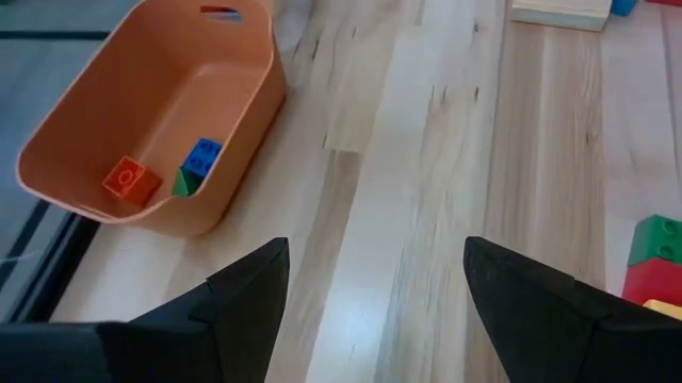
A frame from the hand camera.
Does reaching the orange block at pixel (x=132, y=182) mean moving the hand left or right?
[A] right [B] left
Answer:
B
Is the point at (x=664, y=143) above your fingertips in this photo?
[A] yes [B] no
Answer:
A
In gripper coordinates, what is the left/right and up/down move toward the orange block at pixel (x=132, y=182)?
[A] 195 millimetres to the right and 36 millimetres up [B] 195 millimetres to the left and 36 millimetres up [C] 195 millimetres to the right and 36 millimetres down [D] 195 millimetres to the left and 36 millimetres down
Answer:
D
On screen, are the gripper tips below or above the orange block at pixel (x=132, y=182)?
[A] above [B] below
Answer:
B
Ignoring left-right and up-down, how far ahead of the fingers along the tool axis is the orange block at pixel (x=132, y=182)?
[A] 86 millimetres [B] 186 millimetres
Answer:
B
